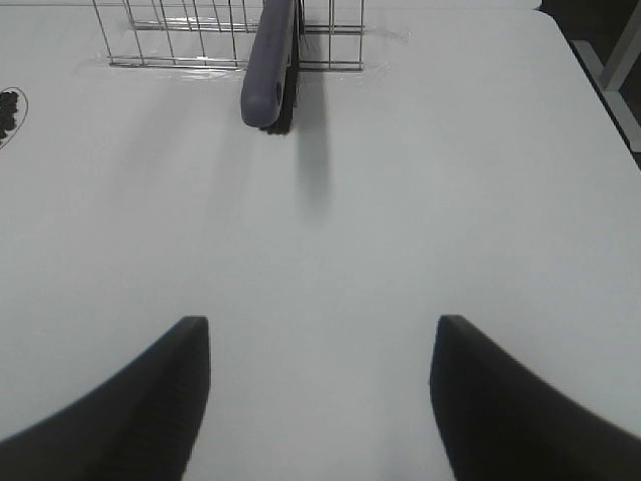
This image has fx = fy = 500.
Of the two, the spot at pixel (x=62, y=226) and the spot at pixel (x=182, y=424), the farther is the spot at pixel (x=62, y=226).
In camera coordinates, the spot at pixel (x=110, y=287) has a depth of 16.2 inches.
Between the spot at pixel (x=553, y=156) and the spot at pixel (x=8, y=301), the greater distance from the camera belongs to the spot at pixel (x=553, y=156).
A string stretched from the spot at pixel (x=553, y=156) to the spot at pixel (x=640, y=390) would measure 9.4 inches.
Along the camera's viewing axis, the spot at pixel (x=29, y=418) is 13.9 inches out.
